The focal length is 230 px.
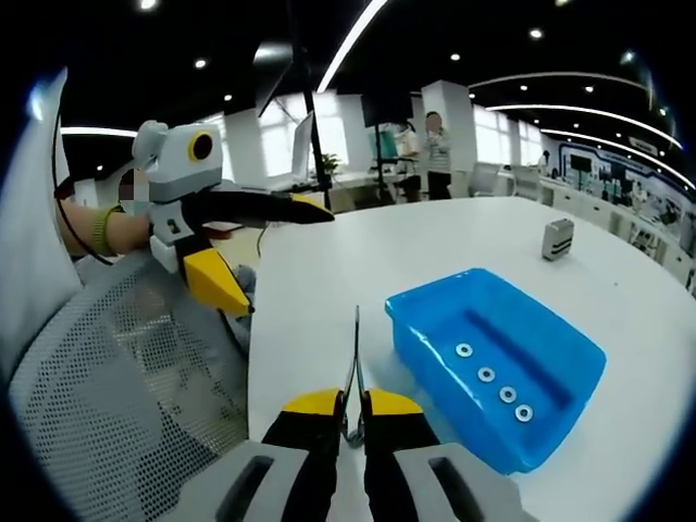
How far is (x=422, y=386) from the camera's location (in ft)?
0.534

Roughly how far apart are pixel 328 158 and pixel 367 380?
125.01 inches

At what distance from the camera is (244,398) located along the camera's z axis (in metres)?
0.182

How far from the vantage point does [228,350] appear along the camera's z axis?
0.207m

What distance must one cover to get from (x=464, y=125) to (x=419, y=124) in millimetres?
1035

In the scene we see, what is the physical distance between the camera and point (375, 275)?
33.5 centimetres

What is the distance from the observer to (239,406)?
0.560 ft

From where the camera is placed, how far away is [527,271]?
290 millimetres

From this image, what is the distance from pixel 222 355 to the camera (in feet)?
0.641

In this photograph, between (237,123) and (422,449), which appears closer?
(422,449)

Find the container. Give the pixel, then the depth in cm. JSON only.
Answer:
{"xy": [543, 326], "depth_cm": 14.1}

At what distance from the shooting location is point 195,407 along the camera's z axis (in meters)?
0.129

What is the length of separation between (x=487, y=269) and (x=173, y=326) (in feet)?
1.335

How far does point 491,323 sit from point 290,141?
4186 millimetres

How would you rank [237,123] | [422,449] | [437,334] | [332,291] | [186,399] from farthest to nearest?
[237,123], [332,291], [437,334], [186,399], [422,449]

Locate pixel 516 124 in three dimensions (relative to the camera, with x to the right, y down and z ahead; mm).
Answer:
(4165, -3866, 3653)

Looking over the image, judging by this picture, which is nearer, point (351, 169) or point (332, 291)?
point (332, 291)

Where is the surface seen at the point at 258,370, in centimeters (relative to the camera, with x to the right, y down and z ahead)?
(-8.9, 8.9, 19.7)
